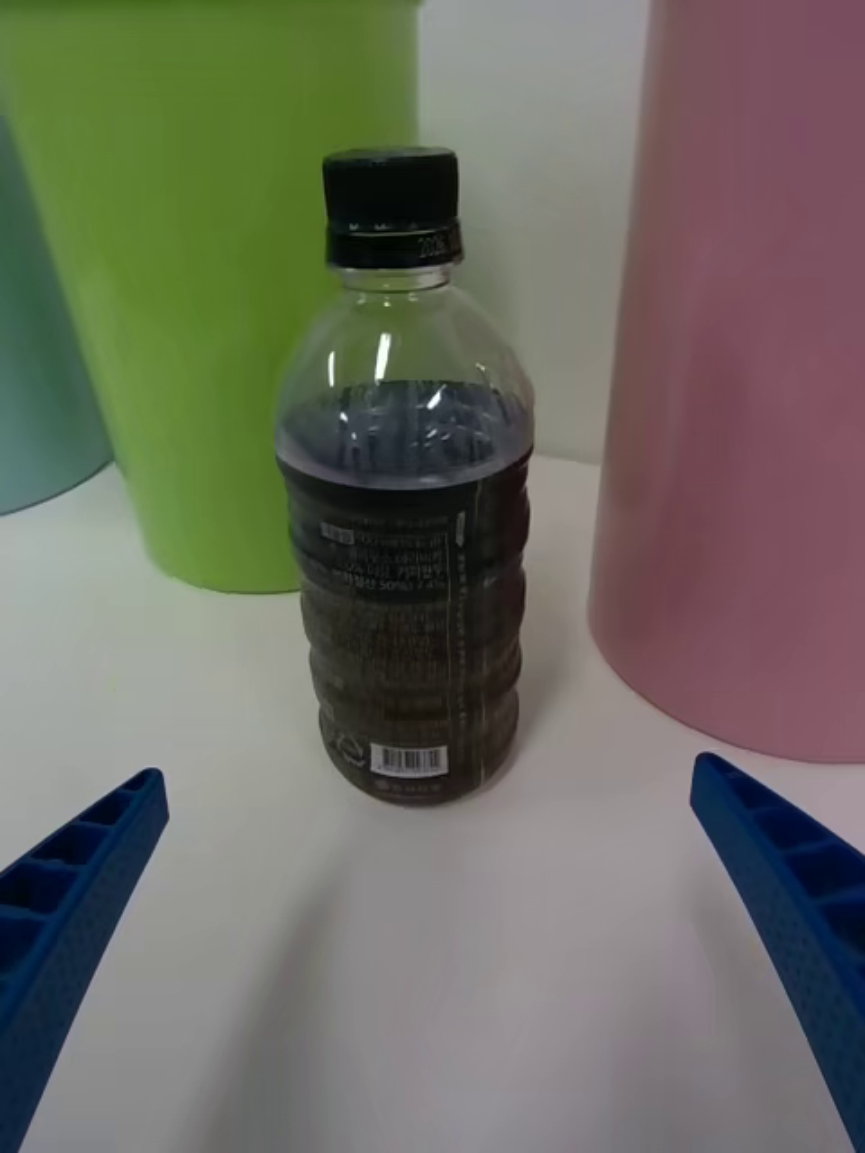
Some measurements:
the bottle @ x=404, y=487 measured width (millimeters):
60
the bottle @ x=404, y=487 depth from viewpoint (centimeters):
16
